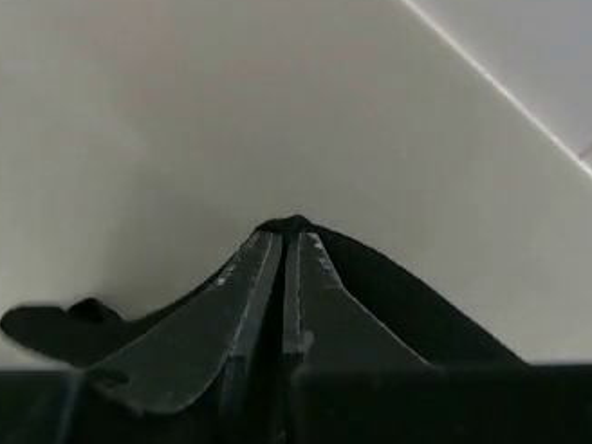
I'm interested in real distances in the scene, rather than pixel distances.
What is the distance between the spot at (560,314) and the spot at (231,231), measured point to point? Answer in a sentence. A string stretched from the spot at (560,314) to the spot at (231,231) would measure 32.3 cm.
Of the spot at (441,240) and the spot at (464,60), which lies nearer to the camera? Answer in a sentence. Depth-wise, of the spot at (441,240) and the spot at (464,60), the nearer is the spot at (464,60).
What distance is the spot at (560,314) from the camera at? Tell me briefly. The spot at (560,314) sits 67.2 cm from the camera.
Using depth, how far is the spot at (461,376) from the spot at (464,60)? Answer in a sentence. A straight line from the spot at (461,376) to the spot at (464,60) would be 52.3 cm long.
